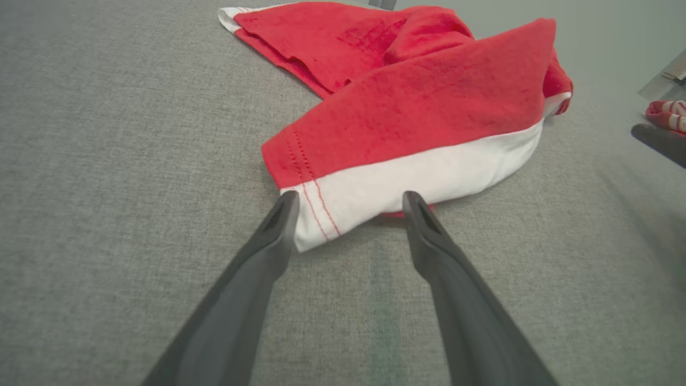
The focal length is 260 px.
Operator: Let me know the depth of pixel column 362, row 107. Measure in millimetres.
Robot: 128 millimetres
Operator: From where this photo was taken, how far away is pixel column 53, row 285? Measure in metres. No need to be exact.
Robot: 0.09 metres
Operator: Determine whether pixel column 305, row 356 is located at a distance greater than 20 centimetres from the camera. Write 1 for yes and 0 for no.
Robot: 0
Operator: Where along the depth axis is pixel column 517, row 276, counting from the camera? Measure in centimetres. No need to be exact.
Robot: 13 centimetres
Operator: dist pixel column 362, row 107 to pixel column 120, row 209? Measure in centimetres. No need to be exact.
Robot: 12 centimetres
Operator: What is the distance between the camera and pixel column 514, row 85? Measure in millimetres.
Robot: 149 millimetres
